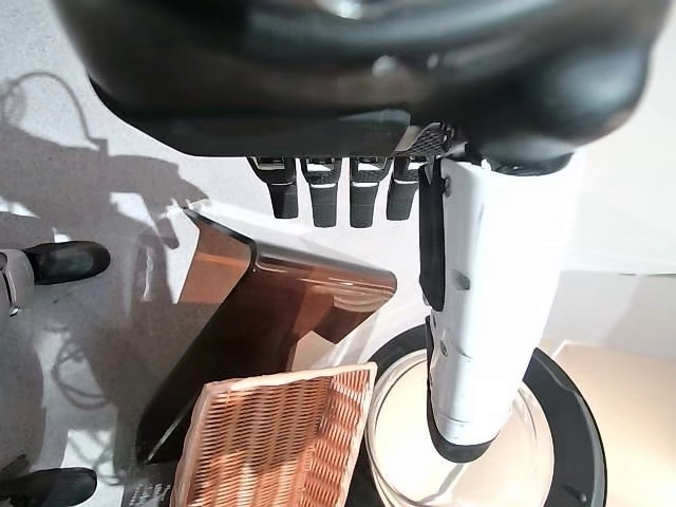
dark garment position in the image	Not in view.
